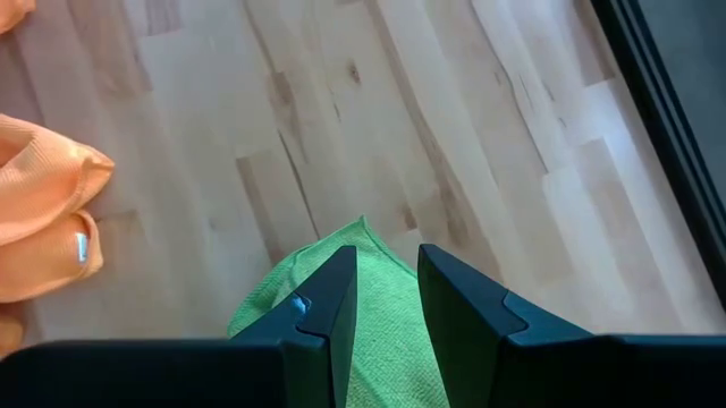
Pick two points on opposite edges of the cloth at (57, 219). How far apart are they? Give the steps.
Real span ≈ 11.3 cm
Opposite edges: (57, 134), (57, 287)
Span in the image = 287 − 134 = 153 px
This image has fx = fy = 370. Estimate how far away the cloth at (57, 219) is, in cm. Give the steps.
Distance from the camera = focal length × real span / span in the image = 370 × 11.3 / 153 = 27.3 cm
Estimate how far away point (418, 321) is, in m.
0.208
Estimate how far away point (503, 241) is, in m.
0.347
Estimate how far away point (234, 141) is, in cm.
32.2
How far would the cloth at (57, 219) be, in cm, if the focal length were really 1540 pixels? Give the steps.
Distance from the camera = focal length × real span / span in the image = 1540 × 11.3 / 153 = 113.7 cm
